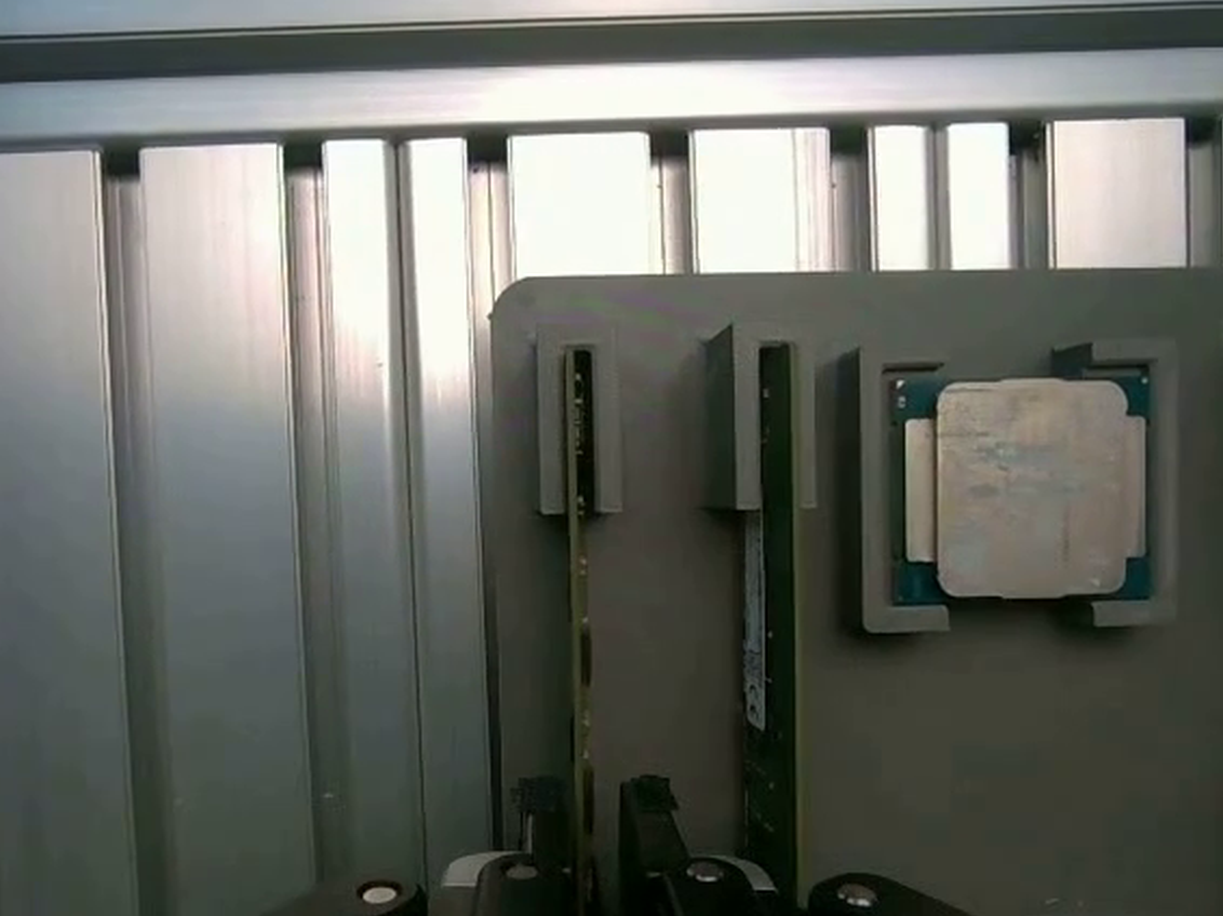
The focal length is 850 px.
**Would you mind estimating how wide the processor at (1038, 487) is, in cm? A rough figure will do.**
about 5 centimetres

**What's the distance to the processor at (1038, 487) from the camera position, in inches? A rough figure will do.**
about 7 inches

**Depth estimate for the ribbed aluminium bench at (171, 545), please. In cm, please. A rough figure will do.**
about 19 centimetres

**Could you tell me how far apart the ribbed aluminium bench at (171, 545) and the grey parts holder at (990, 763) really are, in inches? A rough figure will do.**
about 7 inches

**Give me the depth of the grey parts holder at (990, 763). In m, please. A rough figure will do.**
about 0.18 metres

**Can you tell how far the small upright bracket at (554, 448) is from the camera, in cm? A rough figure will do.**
about 16 centimetres

